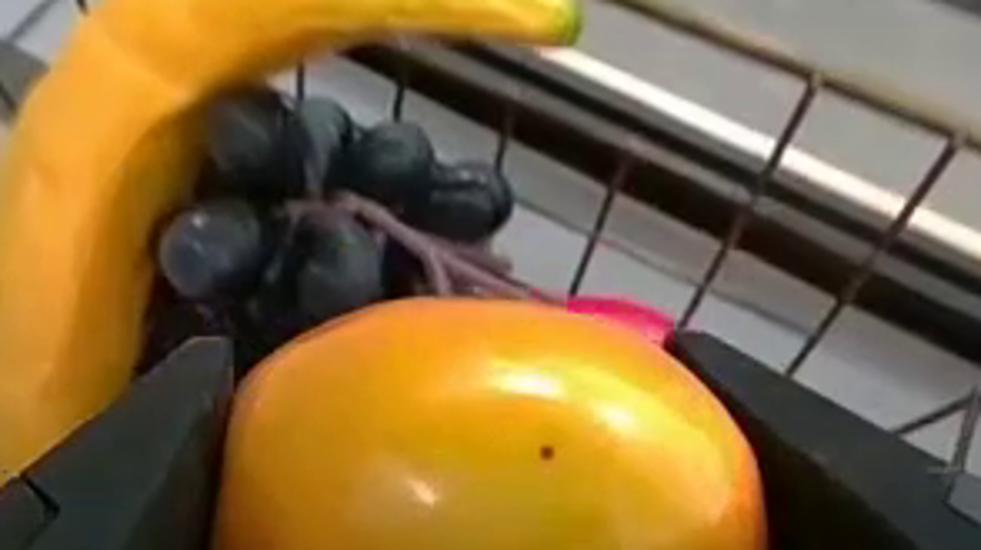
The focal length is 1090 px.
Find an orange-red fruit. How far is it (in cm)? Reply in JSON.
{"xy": [478, 538], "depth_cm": 7.3}
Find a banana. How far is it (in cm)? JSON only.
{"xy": [131, 121], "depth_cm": 20.7}
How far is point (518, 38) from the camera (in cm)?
18.3
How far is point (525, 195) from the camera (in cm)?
31.5
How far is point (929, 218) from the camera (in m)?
0.300
